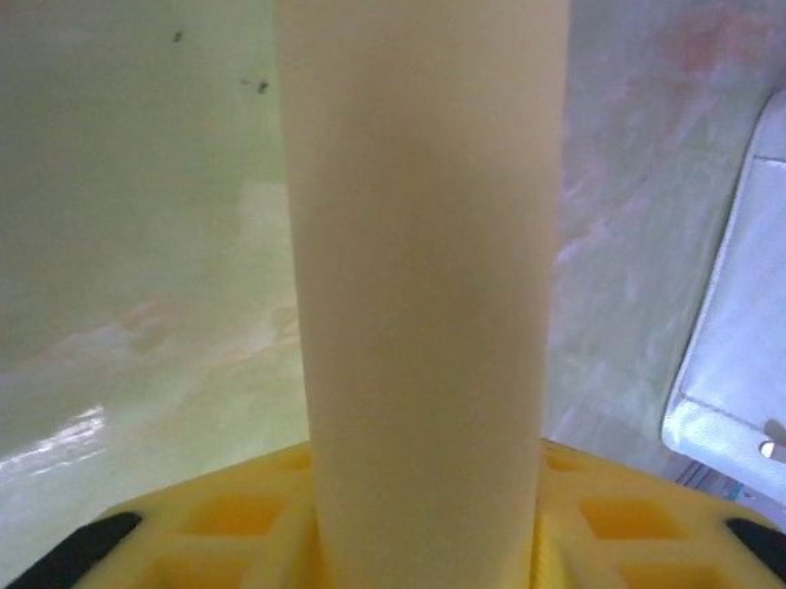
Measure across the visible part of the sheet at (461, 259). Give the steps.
Physical span ≈ 2.8 cm
Edges: (294, 259), (553, 259)
Apparent span = 553 - 294 = 259 px
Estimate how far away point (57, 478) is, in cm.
9.5
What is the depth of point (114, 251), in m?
0.091
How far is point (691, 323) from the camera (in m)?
0.345
